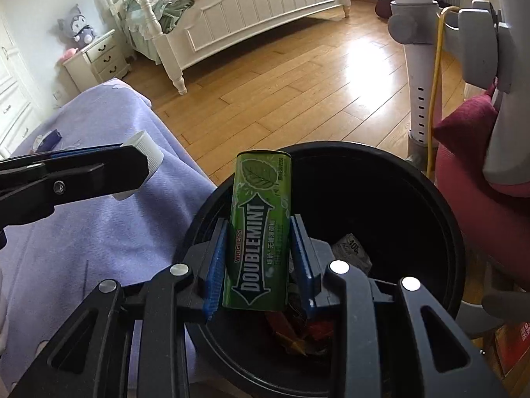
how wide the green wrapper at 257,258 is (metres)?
0.028 m

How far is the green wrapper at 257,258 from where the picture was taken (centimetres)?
10.5 cm

